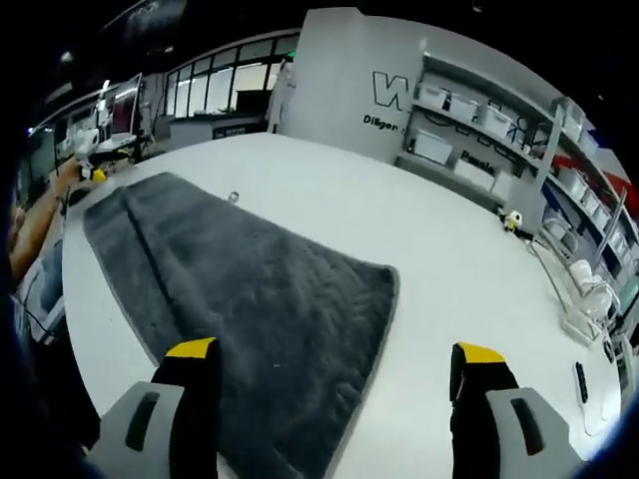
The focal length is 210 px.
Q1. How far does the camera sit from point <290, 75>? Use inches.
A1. Roughly 80.7 inches.

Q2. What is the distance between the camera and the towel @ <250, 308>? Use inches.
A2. I'd say 8.4 inches.

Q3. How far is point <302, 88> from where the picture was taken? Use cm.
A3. I'd estimate 220.9 centimeters.

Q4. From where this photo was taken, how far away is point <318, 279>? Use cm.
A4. I'd say 27.0 centimeters.

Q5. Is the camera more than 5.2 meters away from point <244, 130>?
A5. no

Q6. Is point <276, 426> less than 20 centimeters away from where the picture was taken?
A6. yes

